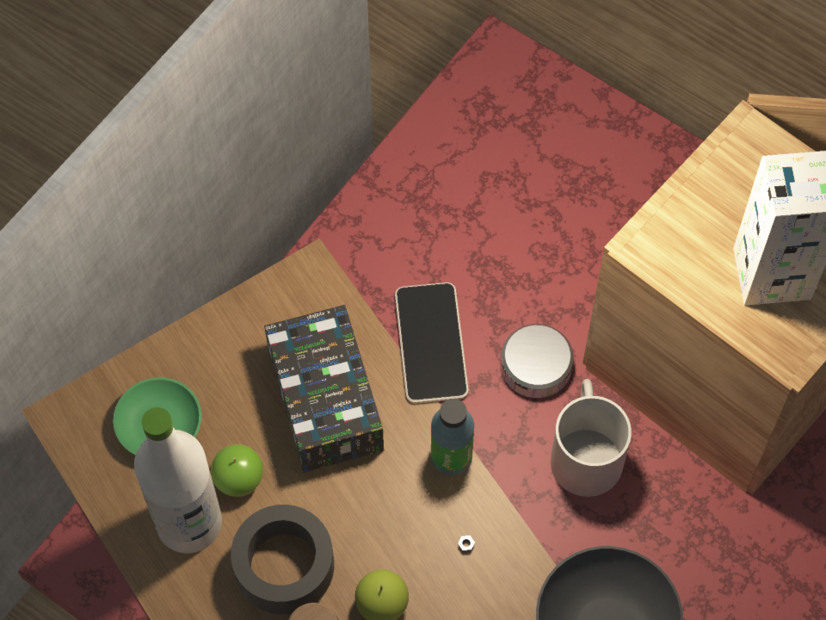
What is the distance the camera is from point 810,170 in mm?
1828

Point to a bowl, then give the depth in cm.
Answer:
(151,397), 225.1 cm

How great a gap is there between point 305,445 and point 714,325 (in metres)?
0.491

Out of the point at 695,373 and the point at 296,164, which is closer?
the point at 695,373

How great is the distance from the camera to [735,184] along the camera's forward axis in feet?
6.702

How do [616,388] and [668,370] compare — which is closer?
[668,370]

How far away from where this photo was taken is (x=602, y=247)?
2346 millimetres

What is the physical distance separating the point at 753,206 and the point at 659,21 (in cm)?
144.5

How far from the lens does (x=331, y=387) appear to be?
2.187 meters

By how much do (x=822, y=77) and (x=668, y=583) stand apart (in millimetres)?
1382

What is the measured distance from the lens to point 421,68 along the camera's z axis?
10.642 ft

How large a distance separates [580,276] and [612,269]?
0.302 metres

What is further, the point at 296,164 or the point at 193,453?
the point at 296,164

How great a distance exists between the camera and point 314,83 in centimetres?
270.4

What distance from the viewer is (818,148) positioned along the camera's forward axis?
215.8 centimetres

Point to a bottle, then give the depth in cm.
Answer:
(176, 485), 199.7 cm

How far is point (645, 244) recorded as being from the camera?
201.2cm

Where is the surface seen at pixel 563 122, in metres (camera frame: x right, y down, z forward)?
(0.191, -0.238, 2.425)

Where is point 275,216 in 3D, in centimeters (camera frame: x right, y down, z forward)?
(-20.6, -14.0, 286.3)
